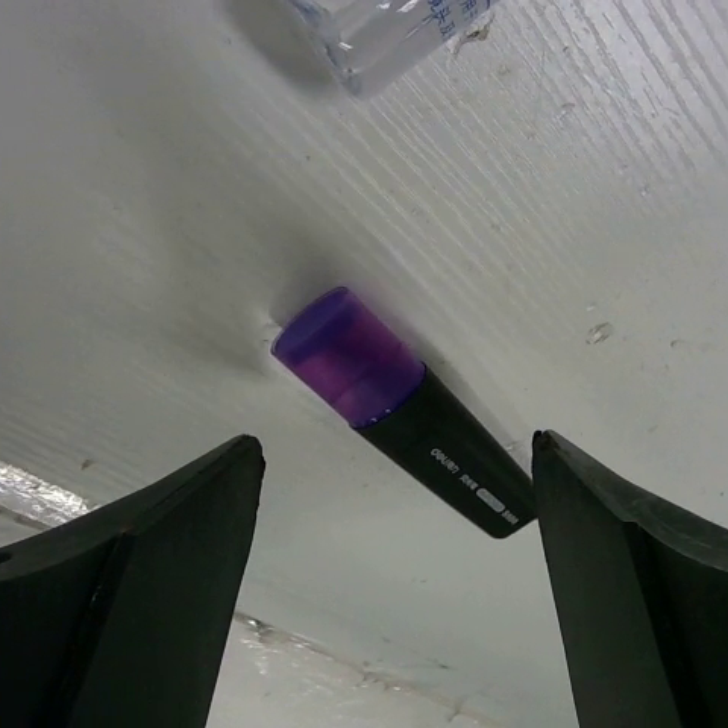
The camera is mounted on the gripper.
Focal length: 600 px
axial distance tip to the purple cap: 1.9 cm.
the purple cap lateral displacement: 1.4 cm to the left.
